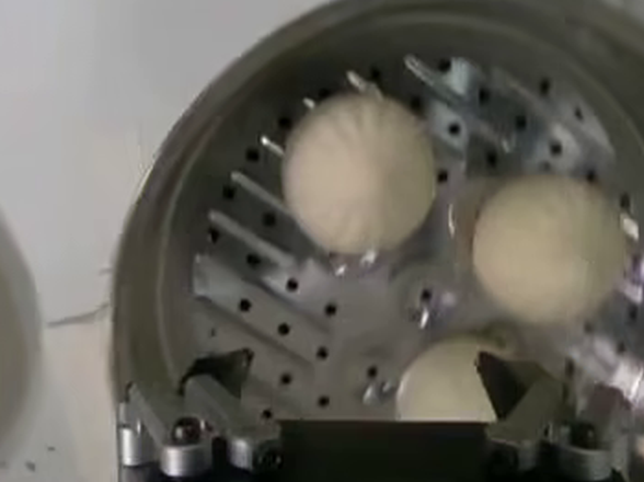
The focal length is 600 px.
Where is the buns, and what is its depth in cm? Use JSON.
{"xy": [361, 172], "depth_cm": 27.0}
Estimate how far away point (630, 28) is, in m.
0.242
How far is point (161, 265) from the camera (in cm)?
30.4
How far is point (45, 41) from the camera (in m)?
0.426
